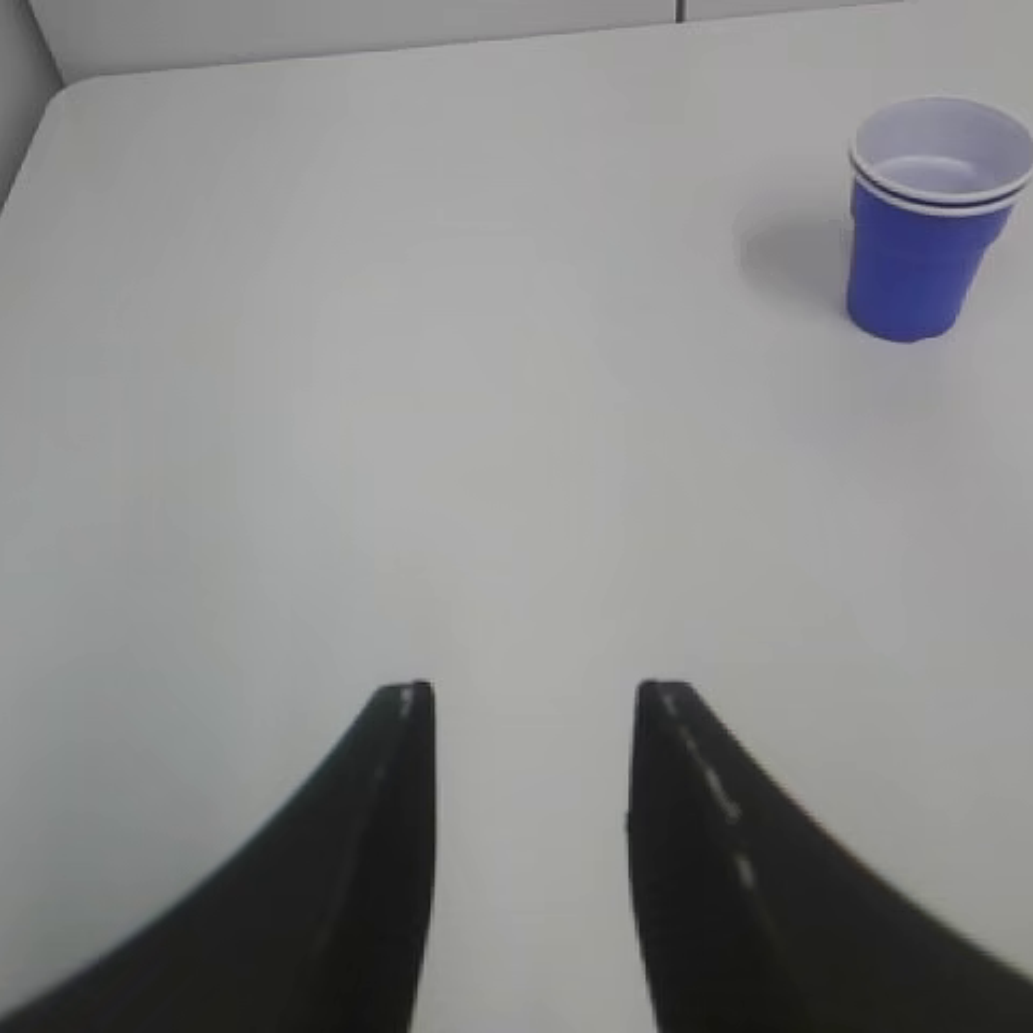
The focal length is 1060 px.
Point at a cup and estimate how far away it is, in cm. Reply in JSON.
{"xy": [945, 166], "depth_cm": 46.1}
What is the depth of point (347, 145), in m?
0.614
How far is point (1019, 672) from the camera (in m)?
0.380
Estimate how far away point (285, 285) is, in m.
0.541
